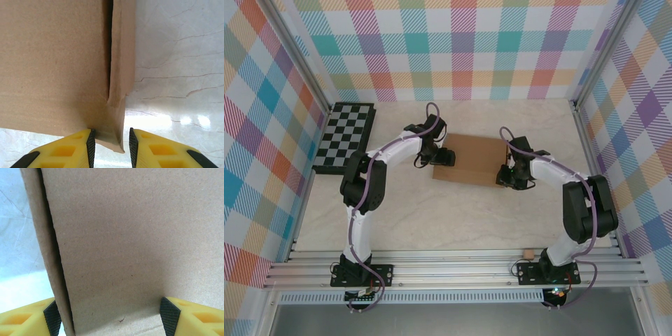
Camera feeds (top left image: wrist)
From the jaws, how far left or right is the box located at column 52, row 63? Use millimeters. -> Left 42mm.
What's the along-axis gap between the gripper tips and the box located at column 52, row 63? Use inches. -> About 1.0in.
